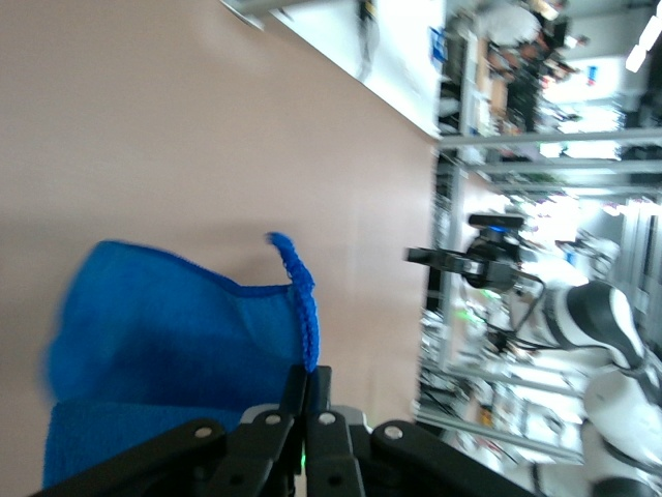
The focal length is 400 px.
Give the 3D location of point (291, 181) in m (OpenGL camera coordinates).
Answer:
(-0.082, 0.135, -0.762)

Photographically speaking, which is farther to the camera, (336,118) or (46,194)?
(336,118)

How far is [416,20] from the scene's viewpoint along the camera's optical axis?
1.326 meters

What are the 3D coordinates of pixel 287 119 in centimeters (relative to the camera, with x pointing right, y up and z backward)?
(-8.6, 24.4, -73.3)

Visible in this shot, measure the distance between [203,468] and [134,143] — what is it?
45.5cm

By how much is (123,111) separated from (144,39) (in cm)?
9.3

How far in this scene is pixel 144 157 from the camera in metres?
0.483

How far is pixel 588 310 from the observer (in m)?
0.524

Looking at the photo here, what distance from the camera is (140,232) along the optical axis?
0.485m

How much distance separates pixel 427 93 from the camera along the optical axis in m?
1.512

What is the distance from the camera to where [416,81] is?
1.376m

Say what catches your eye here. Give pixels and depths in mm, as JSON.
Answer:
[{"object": "towel", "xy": [176, 331], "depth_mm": 205}]

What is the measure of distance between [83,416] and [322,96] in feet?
2.579

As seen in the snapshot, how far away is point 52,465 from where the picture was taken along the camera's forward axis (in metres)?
0.143

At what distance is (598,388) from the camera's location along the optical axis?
0.654 meters

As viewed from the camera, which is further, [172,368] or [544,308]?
[544,308]

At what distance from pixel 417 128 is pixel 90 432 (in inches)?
56.67

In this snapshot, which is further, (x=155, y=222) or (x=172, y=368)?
(x=155, y=222)
